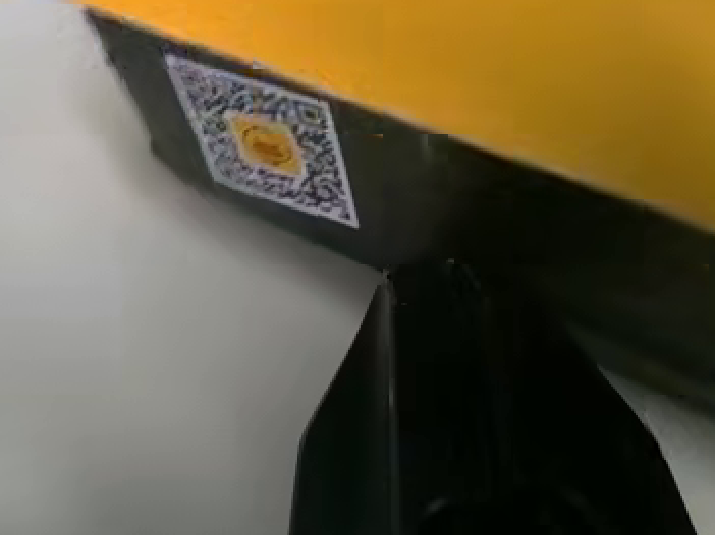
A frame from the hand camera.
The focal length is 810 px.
Give me the range from the camera to the QR sticker at pixel (259,137). 94 mm
Give me the range from the camera to point (251,216). 106 mm
Give me the range from the camera to point (35,521). 92 mm
